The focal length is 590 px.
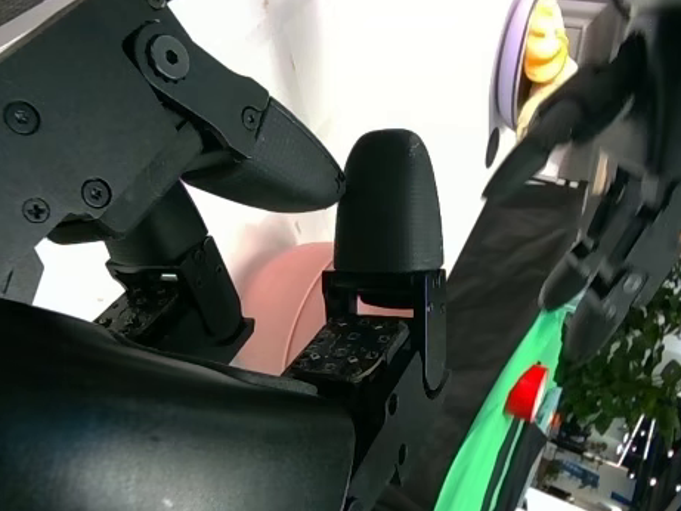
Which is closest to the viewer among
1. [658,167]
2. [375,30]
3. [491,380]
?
[658,167]

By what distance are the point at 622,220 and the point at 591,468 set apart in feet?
17.82

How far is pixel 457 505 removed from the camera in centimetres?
85.9

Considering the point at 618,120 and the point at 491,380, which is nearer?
the point at 618,120

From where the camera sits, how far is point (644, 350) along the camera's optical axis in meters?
3.63

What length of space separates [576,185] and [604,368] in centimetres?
299.3

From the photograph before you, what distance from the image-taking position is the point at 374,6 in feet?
1.40

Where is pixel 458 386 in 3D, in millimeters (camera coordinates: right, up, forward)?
(191, -212, 929)

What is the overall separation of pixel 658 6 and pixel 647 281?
13.0 centimetres

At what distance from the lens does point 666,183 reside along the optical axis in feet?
0.87

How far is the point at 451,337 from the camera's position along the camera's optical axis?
991 mm

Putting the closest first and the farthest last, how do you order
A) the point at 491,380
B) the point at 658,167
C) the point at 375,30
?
1. the point at 658,167
2. the point at 375,30
3. the point at 491,380

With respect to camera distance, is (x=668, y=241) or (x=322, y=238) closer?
(x=668, y=241)

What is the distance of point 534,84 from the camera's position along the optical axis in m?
0.70

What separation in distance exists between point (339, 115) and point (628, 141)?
0.688 ft

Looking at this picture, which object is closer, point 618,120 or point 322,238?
point 618,120

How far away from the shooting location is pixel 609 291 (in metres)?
0.29

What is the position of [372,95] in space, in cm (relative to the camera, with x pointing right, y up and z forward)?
(2.6, 12.5, 45.9)

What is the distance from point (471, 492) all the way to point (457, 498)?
45mm

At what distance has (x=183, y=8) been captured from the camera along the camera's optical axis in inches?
10.73

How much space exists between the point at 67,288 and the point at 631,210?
262 mm

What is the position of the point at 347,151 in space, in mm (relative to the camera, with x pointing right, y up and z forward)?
(6, 79, 451)

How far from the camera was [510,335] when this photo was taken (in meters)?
0.98
